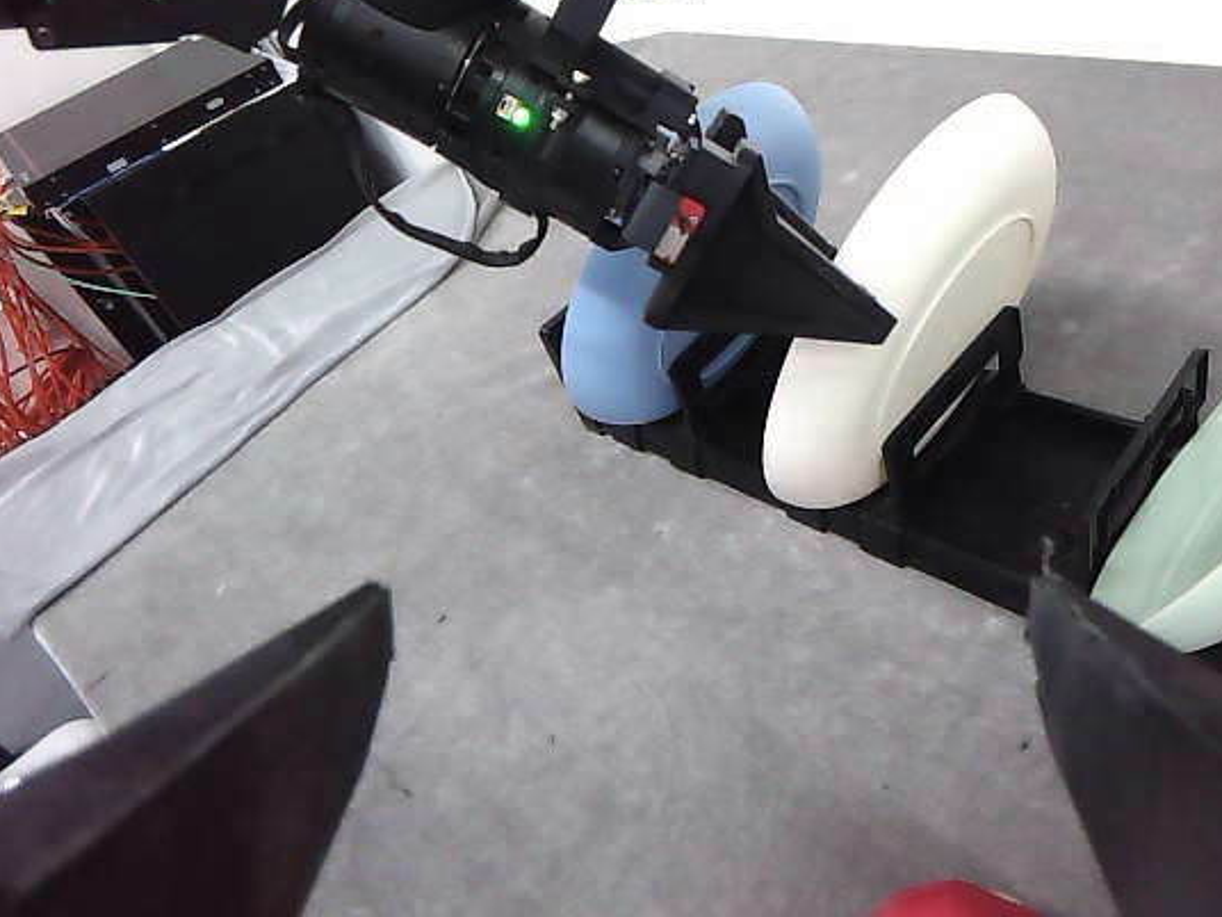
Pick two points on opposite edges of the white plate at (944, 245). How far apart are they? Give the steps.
Real size: about 17.9 cm
Edge pixels: (769, 484), (1041, 126)
Size in the image = sqrt((1041 - 769)^2 + (484 - 126)^2) = 450 px
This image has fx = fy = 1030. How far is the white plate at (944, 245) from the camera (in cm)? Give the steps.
Distance = focal length * real size / size in the image = 1030 * 17.9 / 450 = 41.0 cm
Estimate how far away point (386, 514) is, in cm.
62.6
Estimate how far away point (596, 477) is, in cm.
59.5
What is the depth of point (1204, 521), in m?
0.427
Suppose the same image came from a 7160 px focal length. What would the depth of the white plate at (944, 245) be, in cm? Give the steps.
Distance = focal length * real size / size in the image = 7160 * 17.9 / 450 = 284.8 cm
